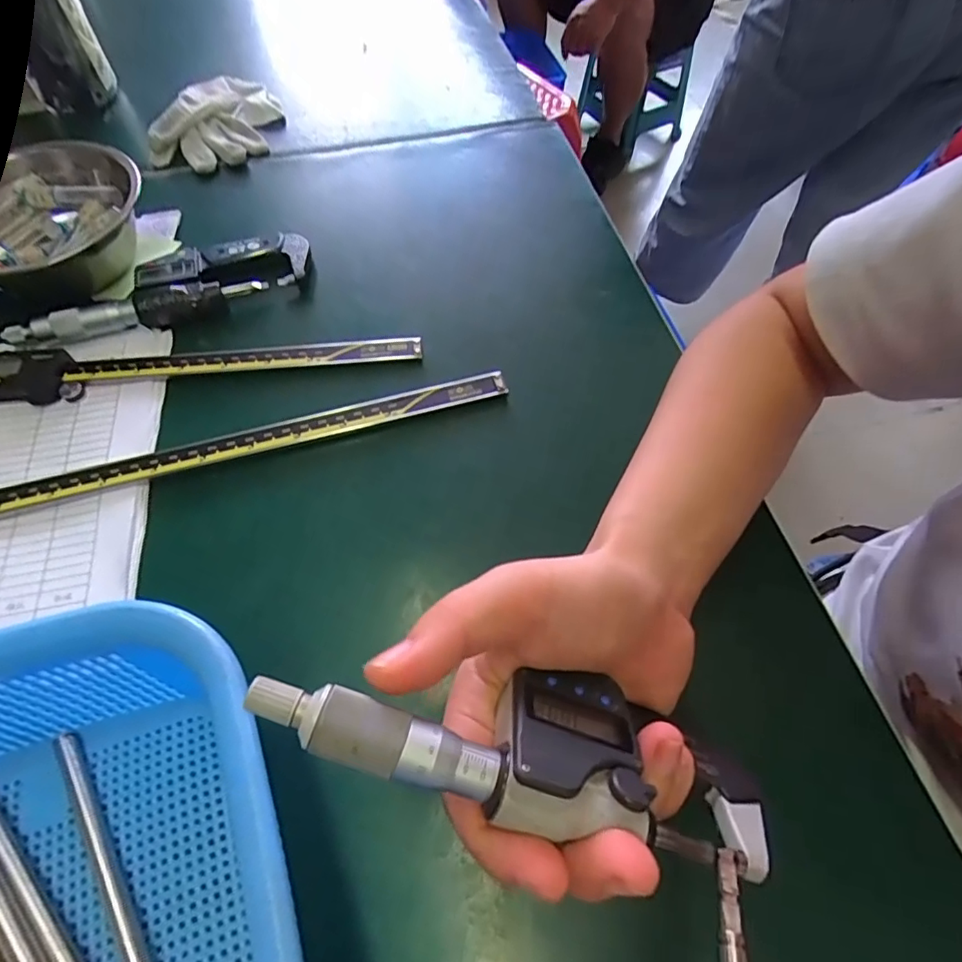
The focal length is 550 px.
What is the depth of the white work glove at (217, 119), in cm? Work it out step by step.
Opposite edges: (148, 142), (282, 107)
Physical size ≈ 11.5 cm
Size in pixels = √((282 - 148)² + (142 - 107)²) = 138 px
Depth = focal length · physical size / size in pixels = 550 · 11.5 / 138 = 45.8 cm
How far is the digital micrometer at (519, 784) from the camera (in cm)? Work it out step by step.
Opposite edges: (244, 698), (762, 804)
Physical size ≈ 15.9 cm
Size in pixels = √((762 - 244)² + (804 - 698)²) = 529 px
Depth = focal length · physical size / size in pixels = 550 · 15.9 / 529 = 16.5 cm
